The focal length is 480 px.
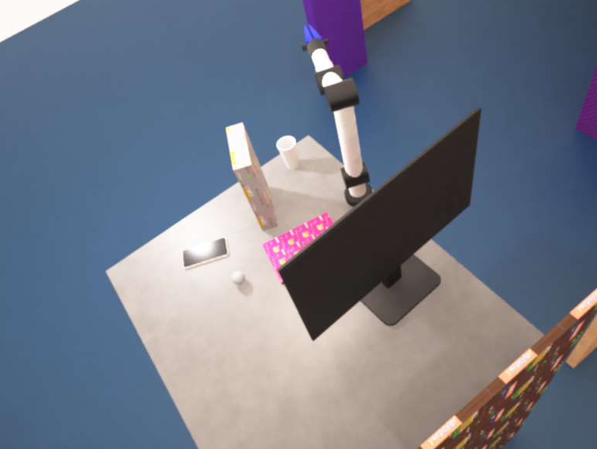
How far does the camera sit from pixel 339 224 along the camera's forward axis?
3.357 ft

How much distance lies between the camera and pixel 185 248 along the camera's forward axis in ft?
5.527

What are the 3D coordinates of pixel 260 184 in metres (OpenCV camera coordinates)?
(-0.117, -0.124, 1.509)

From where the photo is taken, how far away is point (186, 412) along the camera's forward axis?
1348mm

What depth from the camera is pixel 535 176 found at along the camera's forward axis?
103.86 inches

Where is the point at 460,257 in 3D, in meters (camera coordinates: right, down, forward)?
(0.821, 0.167, 2.456)

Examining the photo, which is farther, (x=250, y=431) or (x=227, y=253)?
(x=227, y=253)

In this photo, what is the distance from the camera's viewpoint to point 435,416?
3.959ft

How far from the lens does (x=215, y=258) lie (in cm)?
162.3

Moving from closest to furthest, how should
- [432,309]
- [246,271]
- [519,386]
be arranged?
1. [519,386]
2. [432,309]
3. [246,271]

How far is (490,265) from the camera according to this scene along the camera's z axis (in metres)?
2.397

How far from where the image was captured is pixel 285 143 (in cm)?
175.2

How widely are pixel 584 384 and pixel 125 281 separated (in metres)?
1.872

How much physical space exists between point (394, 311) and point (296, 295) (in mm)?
414

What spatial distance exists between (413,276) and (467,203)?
0.853 ft

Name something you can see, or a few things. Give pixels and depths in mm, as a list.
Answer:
- phone (205, 252): 1645 mm
- cup (288, 151): 1704 mm
- box (250, 176): 1441 mm
- monitor (385, 238): 1199 mm

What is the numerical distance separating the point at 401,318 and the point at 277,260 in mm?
430

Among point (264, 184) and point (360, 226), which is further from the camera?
point (264, 184)
